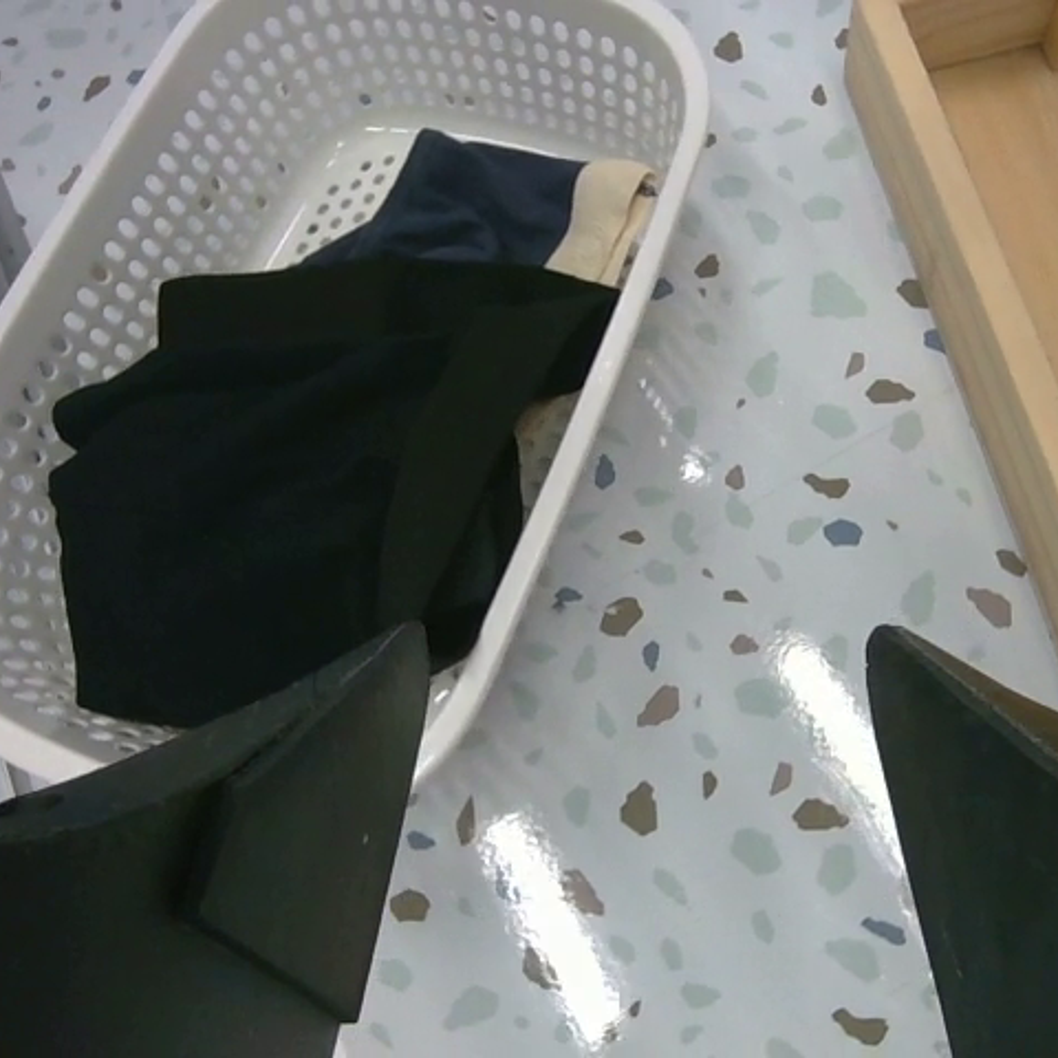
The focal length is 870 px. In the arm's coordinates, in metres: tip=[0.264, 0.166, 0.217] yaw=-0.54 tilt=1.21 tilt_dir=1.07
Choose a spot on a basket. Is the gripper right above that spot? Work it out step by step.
Basket: pixel (267, 131)
Where the gripper would land: (698, 755)
Gap right in the picture ≈ -0.200 m
Gap up in the picture ≈ 0.286 m
Picture right, in the arm's axes = (cos(yaw), sin(yaw)) = (cos(-0.54), sin(-0.54)) = (0.858, -0.514)
Picture up, in the arm's axes = (-sin(yaw), cos(yaw)) = (0.514, 0.858)
Move = gap right × picture right + gap up × picture up = -0.200 × (0.858, -0.514) + 0.286 × (0.514, 0.858) = (-0.025, 0.348) m
New position = tip + move = (0.264, 0.166) + (-0.025, 0.348) = (0.239, 0.514) m
Length of the move = √((-0.025)² + 0.348²) = 0.349 m
Lined up (within 0.02 m)? 0.349 ≥ 0.02, so no
